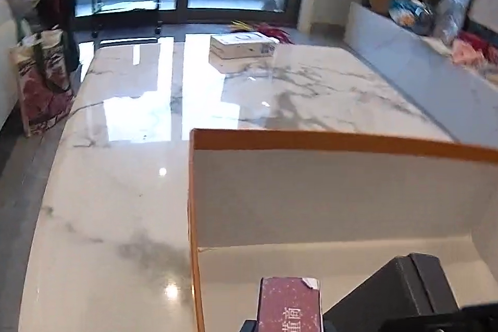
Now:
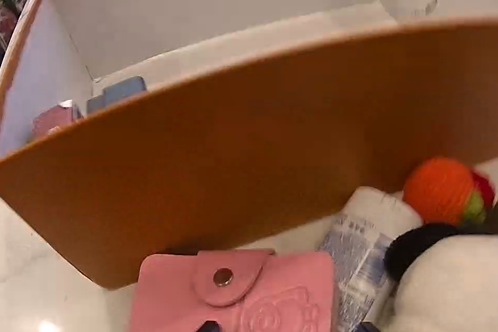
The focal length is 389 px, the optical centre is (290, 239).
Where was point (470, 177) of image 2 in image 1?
out of view
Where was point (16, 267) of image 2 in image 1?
out of view
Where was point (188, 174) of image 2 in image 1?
out of view
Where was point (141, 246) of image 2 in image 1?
out of view
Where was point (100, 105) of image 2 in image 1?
out of view
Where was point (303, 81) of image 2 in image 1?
out of view
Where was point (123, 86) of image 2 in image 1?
out of view
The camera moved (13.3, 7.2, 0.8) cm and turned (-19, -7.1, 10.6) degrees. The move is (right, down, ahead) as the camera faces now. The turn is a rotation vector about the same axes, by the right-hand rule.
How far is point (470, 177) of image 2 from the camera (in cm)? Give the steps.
In image 1: out of view, so can't triangulate
Depth ≈ 19.4 cm
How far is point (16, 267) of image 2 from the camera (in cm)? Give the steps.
In image 1: out of view, so can't triangulate
Depth ≈ 22.5 cm
